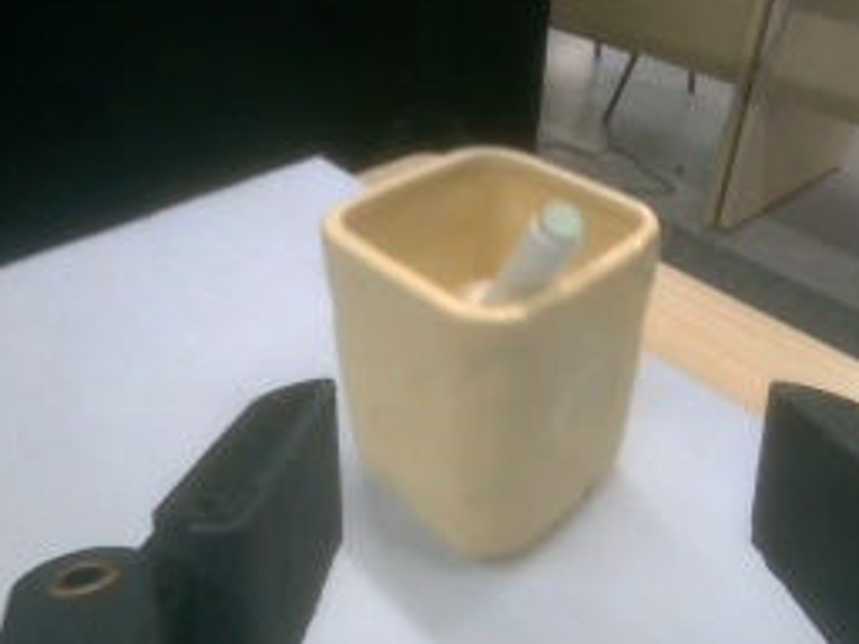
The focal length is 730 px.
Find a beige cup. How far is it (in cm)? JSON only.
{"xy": [488, 387], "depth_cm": 19.7}
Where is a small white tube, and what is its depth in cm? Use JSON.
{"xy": [548, 243], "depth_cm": 17.5}
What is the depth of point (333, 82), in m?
1.18
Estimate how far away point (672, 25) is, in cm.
162.1
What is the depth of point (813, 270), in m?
1.66
